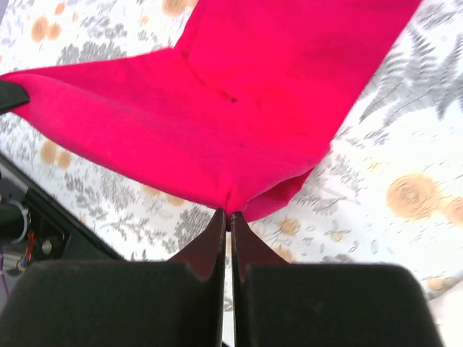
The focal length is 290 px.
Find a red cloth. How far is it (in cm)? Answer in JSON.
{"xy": [222, 119], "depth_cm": 31.9}
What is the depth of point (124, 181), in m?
0.388
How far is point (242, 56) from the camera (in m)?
0.321
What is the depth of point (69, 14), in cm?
45.5
